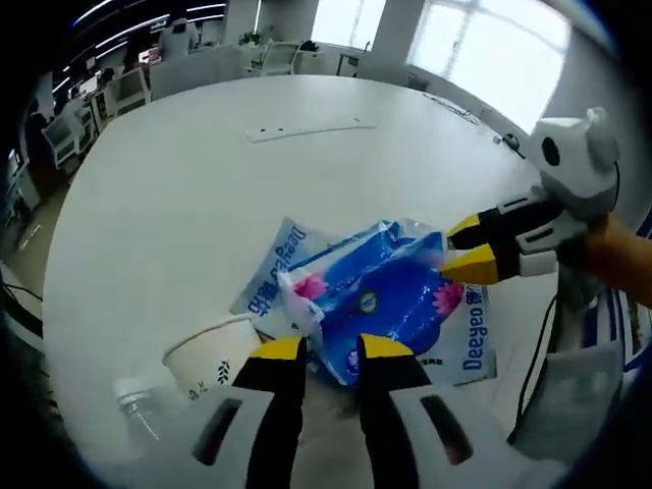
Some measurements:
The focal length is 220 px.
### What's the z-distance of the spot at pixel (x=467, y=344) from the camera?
14 cm

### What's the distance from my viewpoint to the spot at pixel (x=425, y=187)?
32 cm

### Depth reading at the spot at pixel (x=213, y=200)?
23 cm

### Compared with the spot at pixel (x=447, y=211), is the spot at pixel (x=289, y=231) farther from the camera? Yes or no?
no

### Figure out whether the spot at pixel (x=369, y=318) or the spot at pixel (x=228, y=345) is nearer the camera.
the spot at pixel (x=228, y=345)

